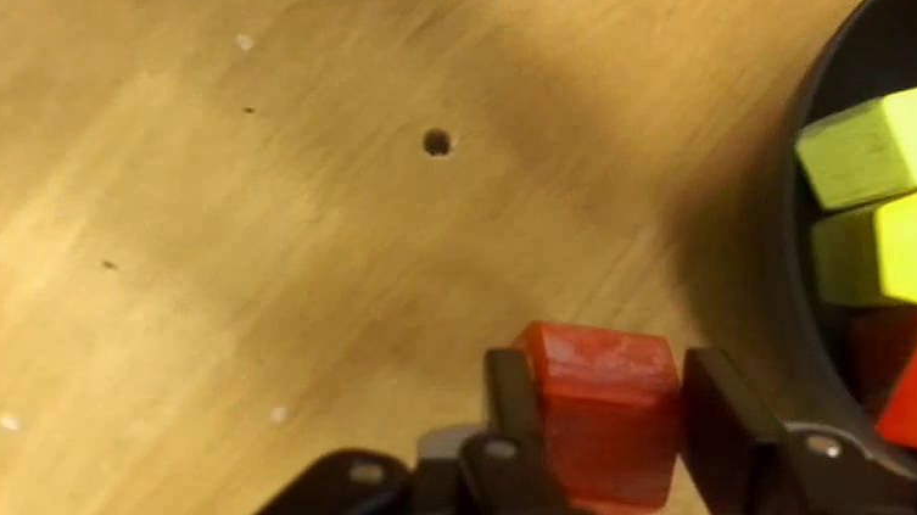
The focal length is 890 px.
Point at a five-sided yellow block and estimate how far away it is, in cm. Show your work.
Position in the image: (907, 248)
Endpoints: (907, 196), (907, 302)
Apparent size = 302 − 196 = 106 px
True size ≈ 3.1 cm
Distance = focal length × true size / apparent size = 890 × 3.1 / 106 = 26.0 cm
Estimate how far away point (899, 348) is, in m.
0.27
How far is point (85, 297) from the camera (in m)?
0.28
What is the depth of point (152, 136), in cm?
28.3
